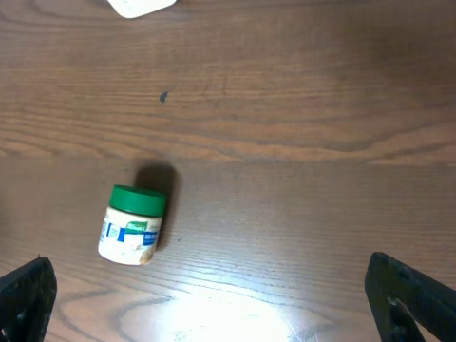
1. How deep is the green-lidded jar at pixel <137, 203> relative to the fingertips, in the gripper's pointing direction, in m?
Estimated 0.230 m.
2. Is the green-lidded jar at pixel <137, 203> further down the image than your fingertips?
No.
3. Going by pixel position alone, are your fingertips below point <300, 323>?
No.
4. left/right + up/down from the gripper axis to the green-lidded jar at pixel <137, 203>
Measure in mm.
The gripper should go 78 mm left and 109 mm down.
